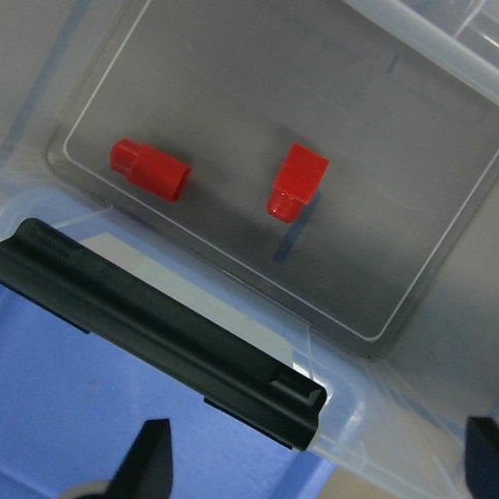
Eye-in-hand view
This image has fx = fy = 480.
**Question:** How far am I from the blue tray at [50, 404], measured at the fingertips? In inches, please.
**Answer:** 13.1 in

